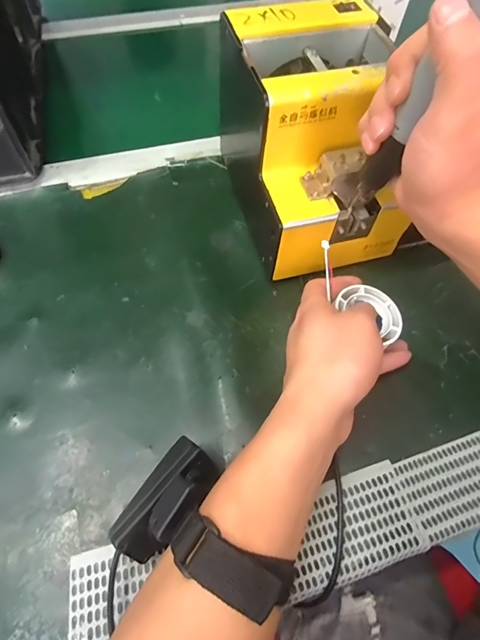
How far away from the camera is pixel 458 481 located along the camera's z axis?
0.28m

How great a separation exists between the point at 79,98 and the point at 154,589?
72.6cm

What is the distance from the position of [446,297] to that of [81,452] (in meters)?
0.35

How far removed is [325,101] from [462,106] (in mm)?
110

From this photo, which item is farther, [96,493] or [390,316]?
[390,316]

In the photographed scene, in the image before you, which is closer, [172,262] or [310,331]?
[310,331]

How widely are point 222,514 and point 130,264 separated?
245mm

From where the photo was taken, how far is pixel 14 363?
310 millimetres

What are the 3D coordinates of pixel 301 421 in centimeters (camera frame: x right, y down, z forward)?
(3.4, 5.6, 21.4)

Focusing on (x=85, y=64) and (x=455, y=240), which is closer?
(x=455, y=240)

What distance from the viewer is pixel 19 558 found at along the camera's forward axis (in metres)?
0.24

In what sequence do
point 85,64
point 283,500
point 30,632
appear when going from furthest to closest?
point 85,64 → point 30,632 → point 283,500

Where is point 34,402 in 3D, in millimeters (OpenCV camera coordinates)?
(-158, 63, 293)

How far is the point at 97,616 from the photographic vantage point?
234mm

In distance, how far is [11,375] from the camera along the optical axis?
0.997 ft

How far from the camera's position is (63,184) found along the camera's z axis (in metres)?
0.41

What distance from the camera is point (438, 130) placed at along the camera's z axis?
19.1 centimetres

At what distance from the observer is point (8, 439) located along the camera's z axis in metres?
0.28

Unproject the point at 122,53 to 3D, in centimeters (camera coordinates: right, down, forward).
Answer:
(-19.4, -43.9, 61.4)

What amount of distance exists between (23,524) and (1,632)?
0.181ft

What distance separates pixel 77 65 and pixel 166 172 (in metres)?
0.37

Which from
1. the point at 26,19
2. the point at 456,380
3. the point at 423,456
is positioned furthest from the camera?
the point at 26,19

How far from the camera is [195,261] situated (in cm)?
36.0
